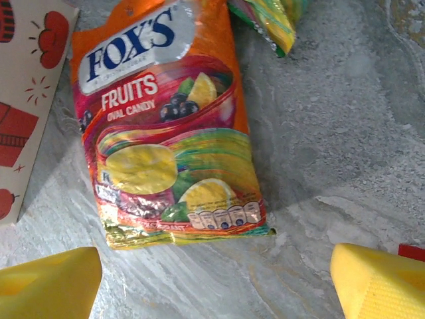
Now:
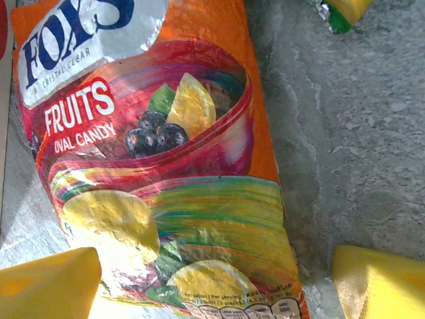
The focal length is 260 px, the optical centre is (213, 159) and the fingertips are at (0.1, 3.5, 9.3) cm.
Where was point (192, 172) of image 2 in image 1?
[200, 127]
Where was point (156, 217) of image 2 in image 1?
[176, 156]
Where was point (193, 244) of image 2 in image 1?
[199, 169]
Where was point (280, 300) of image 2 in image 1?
[249, 202]
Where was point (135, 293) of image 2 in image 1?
[152, 219]
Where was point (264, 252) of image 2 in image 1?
[240, 172]
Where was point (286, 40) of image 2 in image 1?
[256, 62]
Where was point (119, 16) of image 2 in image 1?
[166, 40]
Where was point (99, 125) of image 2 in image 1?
[144, 101]
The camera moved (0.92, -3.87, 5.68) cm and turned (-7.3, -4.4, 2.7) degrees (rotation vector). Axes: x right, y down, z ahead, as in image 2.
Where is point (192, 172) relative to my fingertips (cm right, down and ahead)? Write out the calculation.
Match in image 1: (200, 127)
Lens distortion: small
With the camera's turn undone = (200, 127) rotated by (7.3, 4.4, -2.7) degrees = (218, 93)
Disparity in y = 93 - 172 = -79 px
Pixels from centre = 93 - 159 = -66 px
Depth = (focal length × move down - pixels from centre × move ahead) / disparity = (260 × (-3.87) - (-66) × 5.68) / (-79) = (-1006.2 - (-374.88)) / (-79) = -631.32 / (-79) = 8.0 cm
Right of the camera = (x - centre x) × depth / focal length = (192 - 213) × 8.0 / 260 = -0.6 cm
Down from the camera = (y - centre y) × depth / focal length = (172 - 159) × 8.0 / 260 = 0.4 cm
From the fingertips = (right, down, depth) - fingertips = (-0.6, 0.4, 8.0) - (0.1, 3.5, 9.3) = (-0.7, -3.1, -1.3) cm
Between the fingers? no
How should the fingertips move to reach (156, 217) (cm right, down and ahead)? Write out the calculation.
Match in image 1: (176, 156)
Lens distortion: small
With the camera's turn undone = (176, 156) rotated by (7.3, 4.4, -2.7) degrees = (195, 124)
Disparity in y = 124 - 217 = -93 px
Pixels from centre = 124 - 159 = -35 px
Depth = (focal length × move down - pixels from centre × move ahead) / disparity = (260 × (-3.87) - (-35) × 5.68) / (-93) = (-1006.2 - (-198.8)) / (-93) = -807.4 / (-93) = 8.7 cm
Right of the camera = (x - centre x) × depth / focal length = (156 - 213) × 8.7 / 260 = -1.9 cm
Down from the camera = (y - centre y) × depth / focal length = (217 - 159) × 8.7 / 260 = 1.9 cm
From the fingertips = (right, down, depth) - fingertips = (-1.9, 1.9, 8.7) - (0.1, 3.5, 9.3) = (-2.0, -1.6, -0.6) cm
Between the fingers? maybe
